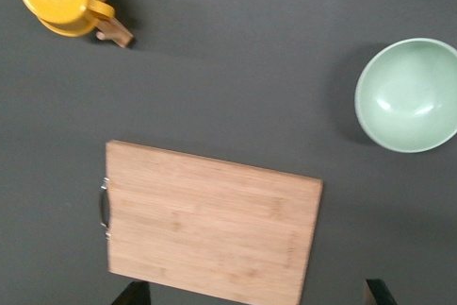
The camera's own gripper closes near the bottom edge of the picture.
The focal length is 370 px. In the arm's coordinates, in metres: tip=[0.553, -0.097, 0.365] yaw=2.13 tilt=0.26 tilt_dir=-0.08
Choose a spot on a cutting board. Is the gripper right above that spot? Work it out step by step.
Cutting board: at (202, 225)
Where the gripper would land: (314, 133)
Offset right in the image ≈ -0.175 m
Offset up in the image ≈ -0.145 m
Image right, in the arm's axes = (cos(yaw), sin(yaw)) = (cos(2.13), sin(2.13)) = (-0.531, 0.848)
Image up, in the arm's axes = (-sin(yaw), cos(yaw)) = (-0.848, -0.531)
Move = offset right × image right + offset up × image up = -0.175 × (-0.531, 0.848) + (-0.145) × (-0.848, -0.531) = (0.216, -0.071) m
Goal = tip + move = (0.553, -0.097) + (0.216, -0.071) = (0.769, -0.168) m
Distance to move = √(0.216² + (-0.071)²) = 0.227 m
Lined up (within 0.02 m)? 0.227 ≥ 0.02, so no
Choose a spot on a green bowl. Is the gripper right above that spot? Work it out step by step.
Green bowl: at (416, 90)
Where the gripper would land: (314, 133)
Offset right in the image ≈ 0.132 m
Offset up in the image ≈ 0.060 m
Image right, in the arm's axes = (cos(yaw), sin(yaw)) = (cos(2.13), sin(2.13)) = (-0.531, 0.848)
Image up, in the arm's axes = (-sin(yaw), cos(yaw)) = (-0.848, -0.531)
Move = offset right × image right + offset up × image up = 0.132 × (-0.531, 0.848) + 0.060 × (-0.848, -0.531) = (-0.121, 0.080) m
Goal = tip + move = (0.553, -0.097) + (-0.121, 0.080) = (0.432, -0.017) m
Distance to move = √((-0.121)² + 0.080²) = 0.145 m
Lined up (within 0.02 m)? 0.145 ≥ 0.02, so no
